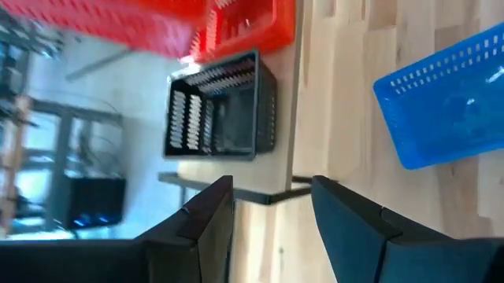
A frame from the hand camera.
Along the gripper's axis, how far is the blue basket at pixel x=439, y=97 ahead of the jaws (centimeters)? 22.3 centimeters
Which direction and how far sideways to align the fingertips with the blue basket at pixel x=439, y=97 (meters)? Right by 0.223 meters
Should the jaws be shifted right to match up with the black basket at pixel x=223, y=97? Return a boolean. False
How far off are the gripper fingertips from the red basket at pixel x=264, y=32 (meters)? 0.218 meters
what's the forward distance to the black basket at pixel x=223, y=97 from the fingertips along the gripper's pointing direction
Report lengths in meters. 0.255 meters
